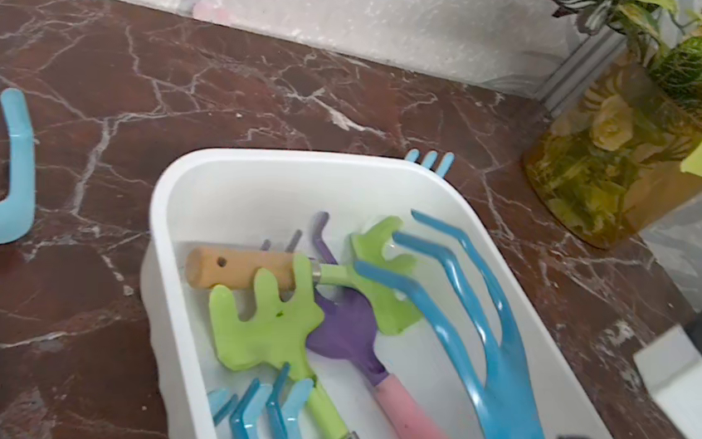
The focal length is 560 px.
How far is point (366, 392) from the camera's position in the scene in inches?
14.52

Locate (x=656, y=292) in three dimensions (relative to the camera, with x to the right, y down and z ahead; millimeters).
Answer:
(344, 73, 690)

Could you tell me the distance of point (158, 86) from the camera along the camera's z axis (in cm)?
41.5

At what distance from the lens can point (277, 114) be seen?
0.480 metres

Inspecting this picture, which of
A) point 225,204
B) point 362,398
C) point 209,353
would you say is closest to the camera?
point 209,353

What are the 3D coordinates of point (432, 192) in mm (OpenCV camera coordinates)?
(59, -21, 426)

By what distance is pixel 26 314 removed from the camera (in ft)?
0.892

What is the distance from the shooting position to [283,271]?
347 mm

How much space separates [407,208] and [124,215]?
0.678 ft

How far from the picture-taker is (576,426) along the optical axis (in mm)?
373

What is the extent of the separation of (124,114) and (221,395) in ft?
0.646

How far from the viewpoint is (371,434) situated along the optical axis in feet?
1.163

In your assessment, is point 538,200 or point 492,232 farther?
point 538,200

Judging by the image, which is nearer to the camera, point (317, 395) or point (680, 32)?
point (317, 395)

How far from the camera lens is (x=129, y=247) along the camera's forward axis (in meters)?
0.327

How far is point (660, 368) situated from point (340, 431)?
173mm

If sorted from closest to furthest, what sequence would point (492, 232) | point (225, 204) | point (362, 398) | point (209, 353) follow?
point (209, 353) < point (225, 204) < point (362, 398) < point (492, 232)

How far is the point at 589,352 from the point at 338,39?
393mm

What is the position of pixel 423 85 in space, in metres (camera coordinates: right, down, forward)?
(0.085, -0.155, 0.674)

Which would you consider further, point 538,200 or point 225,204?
point 538,200

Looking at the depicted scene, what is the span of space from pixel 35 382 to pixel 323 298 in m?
0.180

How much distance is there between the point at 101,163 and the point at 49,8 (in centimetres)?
14.4

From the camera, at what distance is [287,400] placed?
12.48 inches
